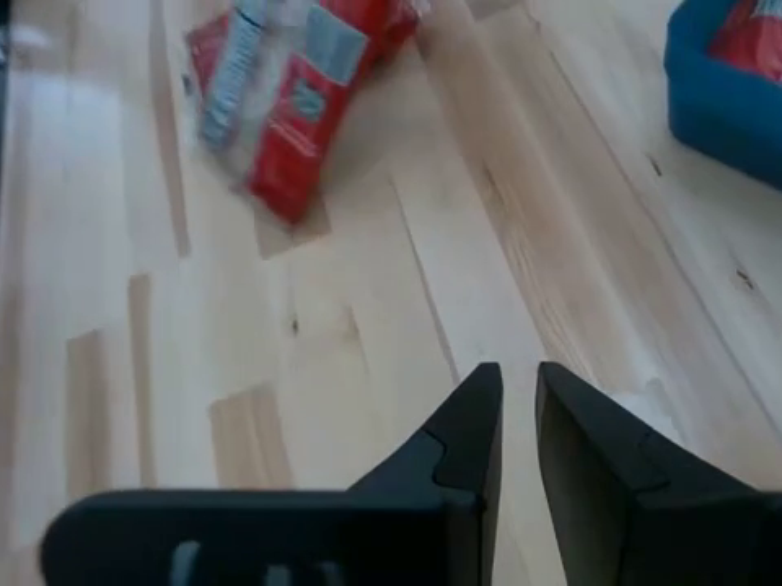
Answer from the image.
Operator: Please state the horizontal and vertical adjustment that aligns the gripper's axis with the red bag at (x=276, y=74).
Robot: left: 12.4cm / up: 7.0cm
Operator: How far must the jaws travel forward to reach the level of the red bag at (x=276, y=74)?
Robot: 23.5cm
